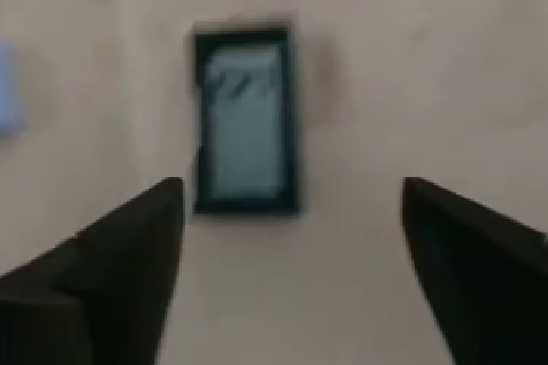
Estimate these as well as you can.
the grey screen at pixel (244, 120) overall length ... 6.0cm
the grey screen at pixel (244, 120) width estimate ... 3.0cm
